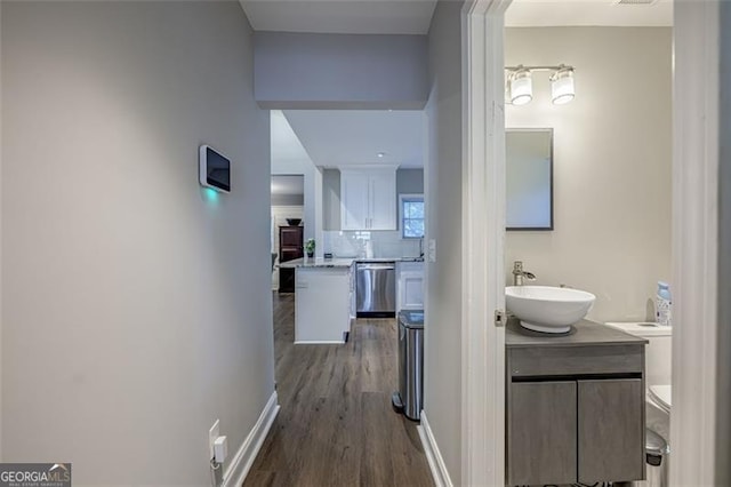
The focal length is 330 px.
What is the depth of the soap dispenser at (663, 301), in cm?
179.2
